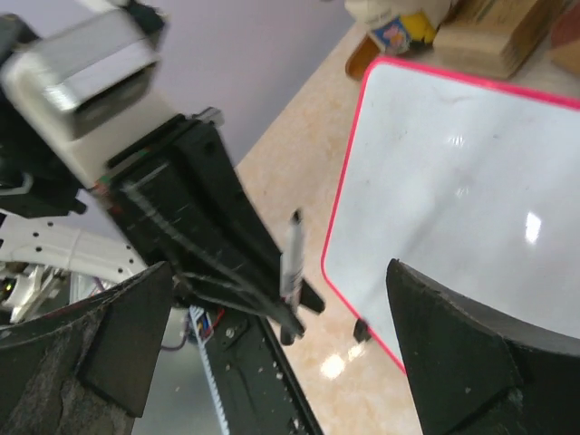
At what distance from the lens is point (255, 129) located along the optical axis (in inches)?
32.32

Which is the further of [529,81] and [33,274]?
[33,274]

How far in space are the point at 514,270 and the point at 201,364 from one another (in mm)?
511

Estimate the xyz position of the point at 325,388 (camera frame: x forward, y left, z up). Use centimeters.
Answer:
(44.1, -4.5, -21.0)

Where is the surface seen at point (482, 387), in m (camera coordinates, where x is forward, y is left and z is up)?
(0.077, -0.042, -0.037)

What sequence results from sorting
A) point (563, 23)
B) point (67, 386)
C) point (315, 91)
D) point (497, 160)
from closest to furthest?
point (67, 386), point (497, 160), point (563, 23), point (315, 91)

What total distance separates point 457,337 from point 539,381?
0.027 metres

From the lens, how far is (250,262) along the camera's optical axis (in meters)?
0.193

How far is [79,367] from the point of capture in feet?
0.267

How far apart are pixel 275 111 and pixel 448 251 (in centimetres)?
61.0

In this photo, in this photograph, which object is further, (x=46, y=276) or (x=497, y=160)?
(x=46, y=276)

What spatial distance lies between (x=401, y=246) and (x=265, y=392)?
0.295 metres

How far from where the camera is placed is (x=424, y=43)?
52.7 centimetres

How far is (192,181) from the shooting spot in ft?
0.600

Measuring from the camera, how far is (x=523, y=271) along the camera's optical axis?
0.247 metres

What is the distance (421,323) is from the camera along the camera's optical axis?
0.360ft

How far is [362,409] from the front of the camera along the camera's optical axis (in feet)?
1.317

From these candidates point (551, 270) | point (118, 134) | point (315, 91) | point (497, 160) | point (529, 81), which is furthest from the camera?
point (315, 91)

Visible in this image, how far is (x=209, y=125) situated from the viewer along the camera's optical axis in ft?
0.588

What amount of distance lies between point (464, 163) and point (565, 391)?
0.254 meters

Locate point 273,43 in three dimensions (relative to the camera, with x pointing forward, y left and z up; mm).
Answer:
(728, 34, 366)

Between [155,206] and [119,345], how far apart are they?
0.078 meters
